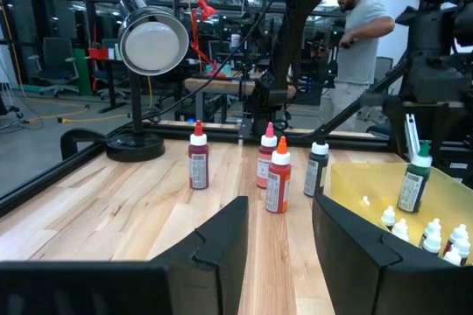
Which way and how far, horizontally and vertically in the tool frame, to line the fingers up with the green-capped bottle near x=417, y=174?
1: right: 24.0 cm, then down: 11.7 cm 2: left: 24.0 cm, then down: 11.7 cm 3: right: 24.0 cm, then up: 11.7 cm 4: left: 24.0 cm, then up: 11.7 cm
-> 1
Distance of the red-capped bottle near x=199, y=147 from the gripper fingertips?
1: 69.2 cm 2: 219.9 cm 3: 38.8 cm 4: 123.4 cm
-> 3
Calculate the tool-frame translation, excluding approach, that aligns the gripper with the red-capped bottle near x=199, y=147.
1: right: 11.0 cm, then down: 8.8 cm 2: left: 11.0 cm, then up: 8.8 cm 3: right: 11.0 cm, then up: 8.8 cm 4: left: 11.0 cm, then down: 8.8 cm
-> 4
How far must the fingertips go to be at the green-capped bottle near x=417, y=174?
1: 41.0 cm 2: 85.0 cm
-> 1
